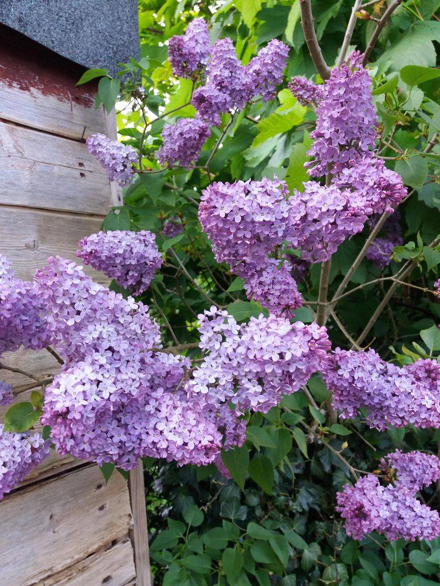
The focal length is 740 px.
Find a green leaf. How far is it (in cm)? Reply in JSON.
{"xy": [279, 123], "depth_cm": 127.3}
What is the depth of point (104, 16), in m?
1.178
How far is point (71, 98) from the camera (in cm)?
118.0
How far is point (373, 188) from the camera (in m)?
0.885
